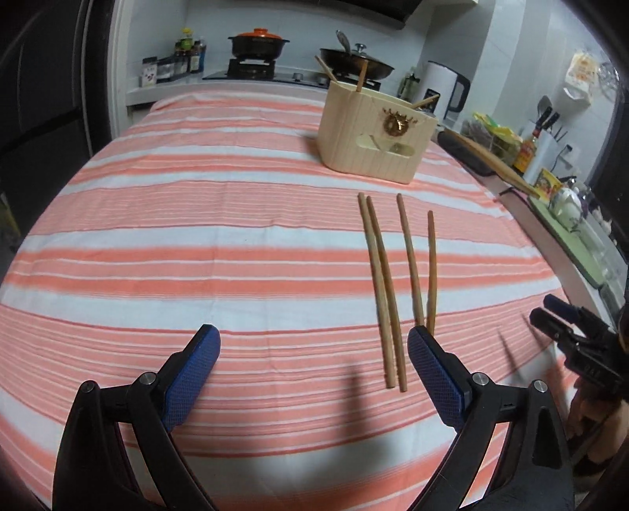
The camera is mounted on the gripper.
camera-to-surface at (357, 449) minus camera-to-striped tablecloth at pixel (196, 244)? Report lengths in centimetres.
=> -8.4cm.
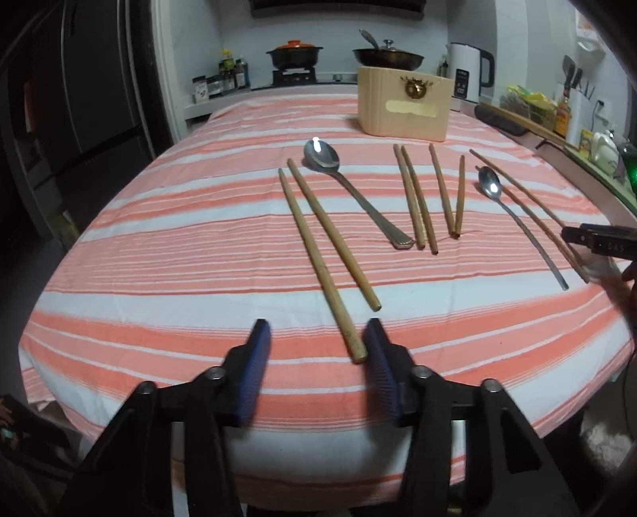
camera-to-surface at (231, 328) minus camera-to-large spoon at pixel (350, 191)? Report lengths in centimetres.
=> -9.9cm.
